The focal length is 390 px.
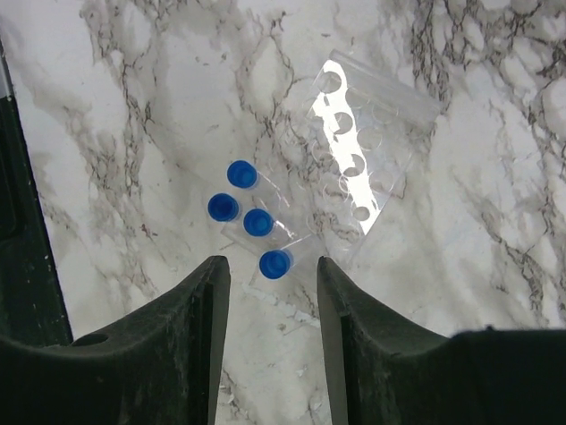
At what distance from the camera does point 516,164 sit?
247mm

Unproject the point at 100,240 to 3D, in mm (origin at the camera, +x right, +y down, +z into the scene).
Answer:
(-132, 20, 280)

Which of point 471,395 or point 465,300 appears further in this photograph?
point 465,300

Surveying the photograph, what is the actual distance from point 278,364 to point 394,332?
0.194 m

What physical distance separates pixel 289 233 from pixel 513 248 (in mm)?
143

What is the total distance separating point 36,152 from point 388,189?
0.263m

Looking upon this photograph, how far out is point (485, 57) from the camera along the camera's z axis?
10.16 inches

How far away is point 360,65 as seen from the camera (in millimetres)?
269

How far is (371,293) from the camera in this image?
0.250 m

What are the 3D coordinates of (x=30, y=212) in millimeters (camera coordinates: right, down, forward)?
(-190, 0, 292)

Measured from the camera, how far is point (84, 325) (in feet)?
0.899

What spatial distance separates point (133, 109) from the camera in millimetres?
289

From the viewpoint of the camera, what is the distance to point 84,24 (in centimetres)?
30.4

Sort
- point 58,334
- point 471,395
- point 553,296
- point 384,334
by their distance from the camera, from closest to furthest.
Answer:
1. point 471,395
2. point 384,334
3. point 553,296
4. point 58,334

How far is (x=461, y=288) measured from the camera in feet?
0.796

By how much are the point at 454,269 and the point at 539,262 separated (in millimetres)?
51

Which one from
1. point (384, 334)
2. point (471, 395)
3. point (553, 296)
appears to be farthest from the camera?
point (553, 296)

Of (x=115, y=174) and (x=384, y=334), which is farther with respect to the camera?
(x=115, y=174)

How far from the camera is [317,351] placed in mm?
250

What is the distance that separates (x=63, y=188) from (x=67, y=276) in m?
0.066

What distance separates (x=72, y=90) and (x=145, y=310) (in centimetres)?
26.9

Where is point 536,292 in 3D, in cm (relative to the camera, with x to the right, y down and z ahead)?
(15.7, 4.9, 23.6)

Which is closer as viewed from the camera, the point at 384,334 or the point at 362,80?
the point at 384,334
